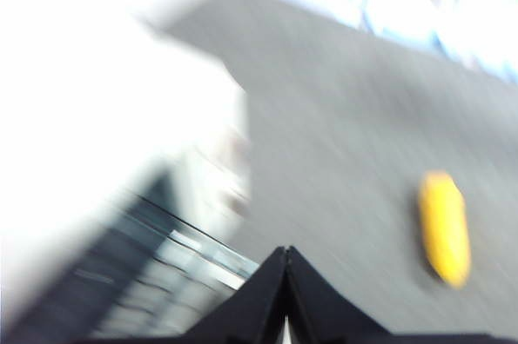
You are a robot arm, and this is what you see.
What forward distance along the gripper's pointing direction separates the fingertips from the yellow corn-like toy at pixel (441,201)? A rough figure will do.
348 millimetres
Identify whether the yellow corn-like toy at pixel (441,201) is left or right of the gripper in the image.
right
